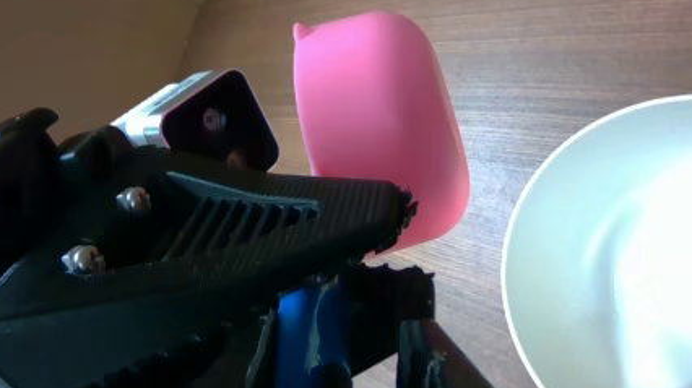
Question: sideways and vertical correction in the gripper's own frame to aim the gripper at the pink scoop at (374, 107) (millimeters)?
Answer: Right 7 millimeters and up 26 millimeters.

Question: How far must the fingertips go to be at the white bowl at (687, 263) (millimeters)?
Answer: About 266 millimeters.

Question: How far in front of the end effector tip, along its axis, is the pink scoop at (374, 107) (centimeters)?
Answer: About 5.2 centimeters.

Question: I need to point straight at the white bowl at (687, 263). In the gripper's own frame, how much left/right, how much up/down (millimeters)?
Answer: Right 185 millimeters and down 103 millimeters.

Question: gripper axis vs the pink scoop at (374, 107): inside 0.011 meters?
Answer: No.

